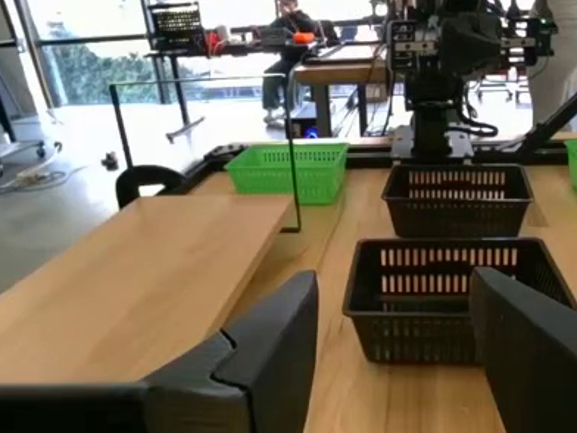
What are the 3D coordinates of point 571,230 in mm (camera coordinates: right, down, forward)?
(312, 16, 490)

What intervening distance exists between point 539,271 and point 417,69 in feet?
0.94

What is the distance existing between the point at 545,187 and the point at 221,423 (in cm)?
66.0

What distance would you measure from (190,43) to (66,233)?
1531mm

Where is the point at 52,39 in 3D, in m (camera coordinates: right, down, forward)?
(-1.753, -1.332, 3.776)

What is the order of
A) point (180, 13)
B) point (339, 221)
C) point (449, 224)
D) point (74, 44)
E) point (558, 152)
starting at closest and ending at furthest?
point (449, 224) < point (339, 221) < point (558, 152) < point (180, 13) < point (74, 44)

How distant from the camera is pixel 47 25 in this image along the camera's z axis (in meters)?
3.75

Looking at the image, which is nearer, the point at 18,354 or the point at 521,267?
the point at 18,354

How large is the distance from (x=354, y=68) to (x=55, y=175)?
2.63 metres

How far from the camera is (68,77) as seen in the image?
385.8 centimetres

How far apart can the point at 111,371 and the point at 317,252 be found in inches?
10.24

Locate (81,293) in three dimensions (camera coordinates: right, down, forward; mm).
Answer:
(-157, 59, 390)

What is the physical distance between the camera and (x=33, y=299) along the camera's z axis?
0.38 metres

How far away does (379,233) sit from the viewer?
1.786ft

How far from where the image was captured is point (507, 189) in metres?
0.56

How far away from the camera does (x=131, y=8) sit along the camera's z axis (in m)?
3.58

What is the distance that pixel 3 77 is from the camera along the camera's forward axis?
147.62 inches

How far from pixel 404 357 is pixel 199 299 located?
0.16 metres

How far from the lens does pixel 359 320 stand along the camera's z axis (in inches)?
12.87

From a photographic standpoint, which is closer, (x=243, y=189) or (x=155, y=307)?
(x=155, y=307)

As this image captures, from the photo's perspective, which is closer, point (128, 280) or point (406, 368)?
point (406, 368)

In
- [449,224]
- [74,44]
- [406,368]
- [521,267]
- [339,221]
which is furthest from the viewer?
[74,44]

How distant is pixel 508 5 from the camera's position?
54.1cm
